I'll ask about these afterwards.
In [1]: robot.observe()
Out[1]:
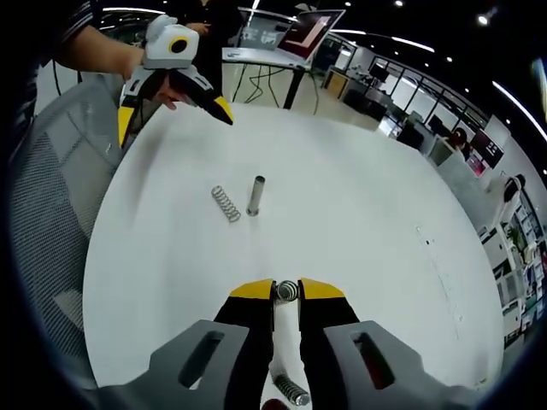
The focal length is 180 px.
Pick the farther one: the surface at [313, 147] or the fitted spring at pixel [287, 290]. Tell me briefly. I'd go with the surface at [313, 147].
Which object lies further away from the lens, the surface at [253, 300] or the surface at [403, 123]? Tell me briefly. My answer is the surface at [403, 123].
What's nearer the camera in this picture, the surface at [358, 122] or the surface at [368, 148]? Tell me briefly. the surface at [368, 148]
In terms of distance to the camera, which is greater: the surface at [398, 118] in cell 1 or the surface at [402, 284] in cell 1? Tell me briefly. Looks like the surface at [398, 118] in cell 1.
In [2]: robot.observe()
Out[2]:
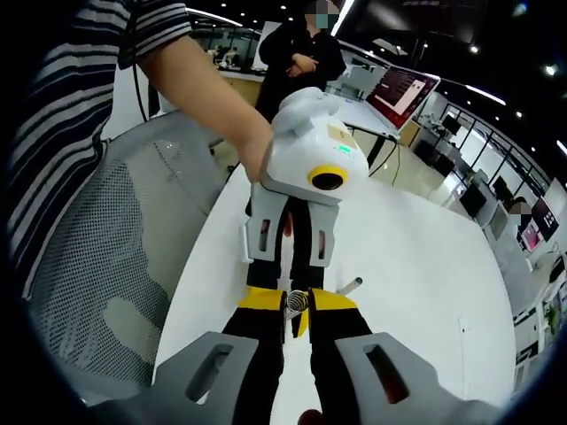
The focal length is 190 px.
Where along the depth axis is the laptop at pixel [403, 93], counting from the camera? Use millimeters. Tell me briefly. Its depth is about 444mm.
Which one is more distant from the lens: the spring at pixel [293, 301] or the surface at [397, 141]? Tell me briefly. Looks like the surface at [397, 141].
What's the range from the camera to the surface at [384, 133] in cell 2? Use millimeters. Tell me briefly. Roughly 456mm.
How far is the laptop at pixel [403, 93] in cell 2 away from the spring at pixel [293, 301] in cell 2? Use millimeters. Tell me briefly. Best guess: 666mm.
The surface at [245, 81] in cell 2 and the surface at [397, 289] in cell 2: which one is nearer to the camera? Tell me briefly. That's the surface at [397, 289] in cell 2.
